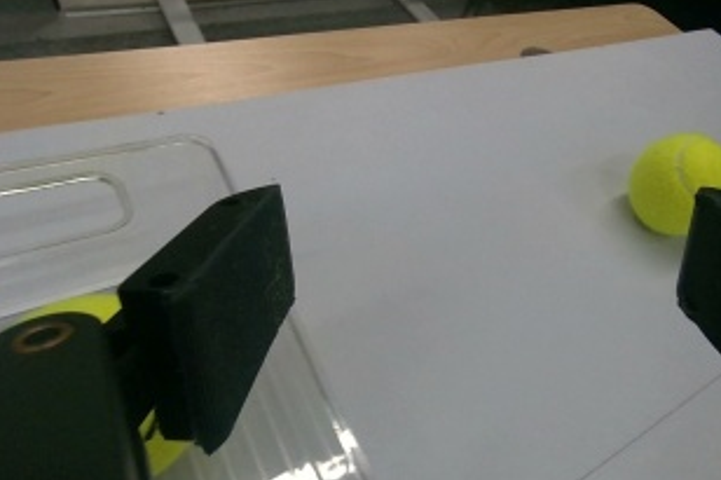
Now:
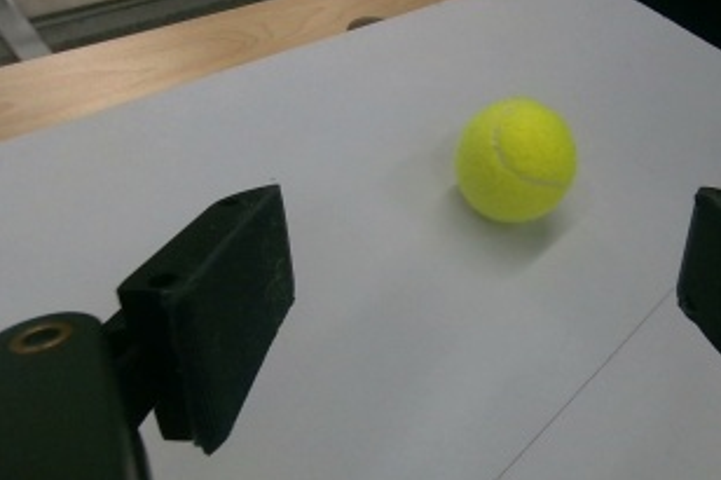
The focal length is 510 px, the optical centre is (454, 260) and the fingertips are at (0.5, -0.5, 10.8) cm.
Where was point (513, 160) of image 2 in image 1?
[692, 180]
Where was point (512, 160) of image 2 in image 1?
[690, 181]
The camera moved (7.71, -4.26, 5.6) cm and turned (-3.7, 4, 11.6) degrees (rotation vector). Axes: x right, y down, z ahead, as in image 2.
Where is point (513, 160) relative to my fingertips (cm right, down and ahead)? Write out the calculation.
Match in image 1: (692, 180)
Lens distortion: small
With the camera's turn undone = (692, 180) rotated by (3.7, -4, -11.6) degrees = (630, 106)
Shift in x = 630 − 513 = 117 px
Pixels from centre = 630 − 454 = 176 px
Depth = (focal length × move right − pixels from centre × move ahead) ÷ shift = (510 × 7.71 − 176 × 5.6) ÷ 117 = (3932.1 − 985.6) ÷ 117 = 2946.5 ÷ 117 = 25.2 cm
Right of the camera = (x − centre x) × depth ÷ focal length = (513 − 454) × 25.2 ÷ 510 = 2.9 cm
Down from the camera = (y − centre y) × depth ÷ focal length = (160 − 260) × 25.2 ÷ 510 = -4.9 cm
Offset = (right, down, depth) − fingertips = (2.9, -4.9, 25.2) − (0.5, -0.5, 10.8) = (2.4, -4.4, 14.4) cm
Would closing now pinch that exact spot? no
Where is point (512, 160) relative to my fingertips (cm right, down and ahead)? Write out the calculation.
Match in image 1: (690, 181)
Lens distortion: small
With the camera's turn undone = (690, 181) rotated by (3.7, -4, -11.6) degrees = (628, 108)
Shift in x = 628 − 512 = 116 px
Pixels from centre = 628 − 454 = 174 px
Depth = (focal length × move right − pixels from centre × move ahead) ÷ shift = (510 × 7.71 − 174 × 5.6) ÷ 116 = (3932.1 − 974.4) ÷ 116 = 2957.7 ÷ 116 = 25.5 cm
Right of the camera = (x − centre x) × depth ÷ focal length = (512 − 454) × 25.5 ÷ 510 = 2.9 cm
Down from the camera = (y − centre y) × depth ÷ focal length = (160 − 260) × 25.5 ÷ 510 = -5.0 cm
Offset = (right, down, depth) − fingertips = (2.9, -5.0, 25.5) − (0.5, -0.5, 10.8) = (2.4, -4.5, 14.7) cm
Would closing now pinch that exact spot? no
